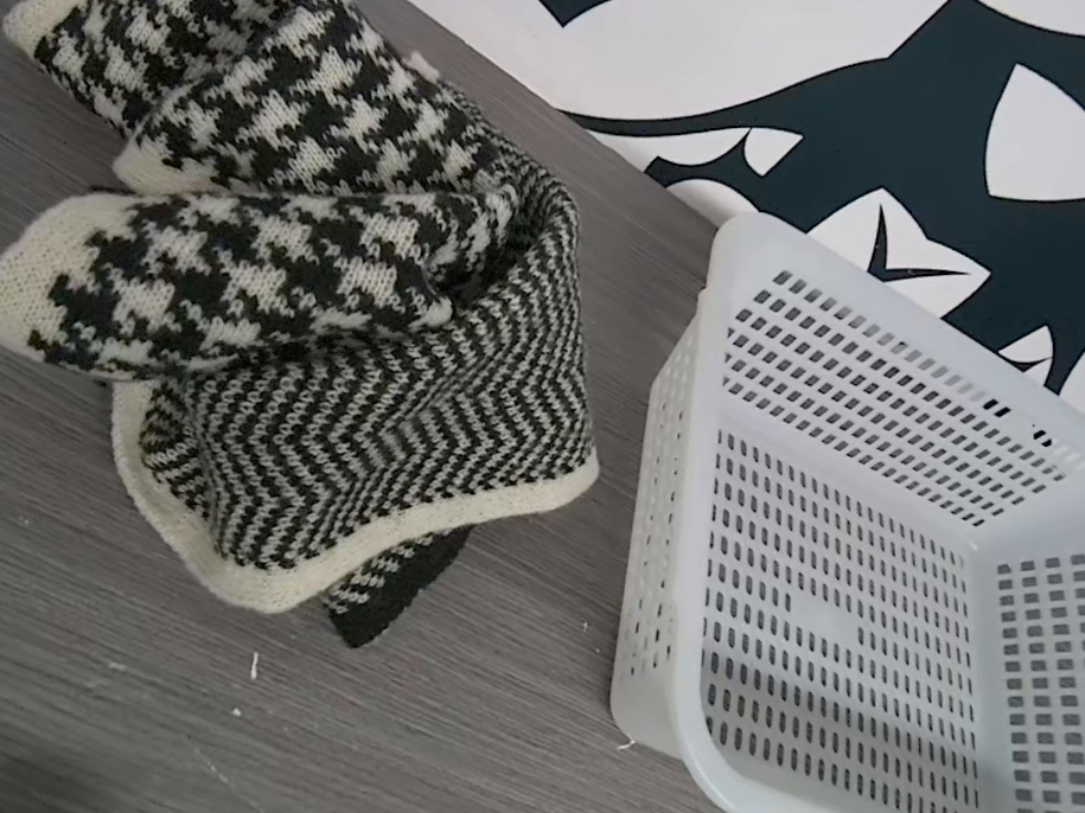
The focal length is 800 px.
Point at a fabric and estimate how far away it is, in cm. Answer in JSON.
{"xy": [321, 295], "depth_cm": 25.0}
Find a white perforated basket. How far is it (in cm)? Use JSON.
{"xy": [914, 640], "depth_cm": 49.3}
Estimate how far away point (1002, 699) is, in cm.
50.0
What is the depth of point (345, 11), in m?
0.297
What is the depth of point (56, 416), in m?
0.322
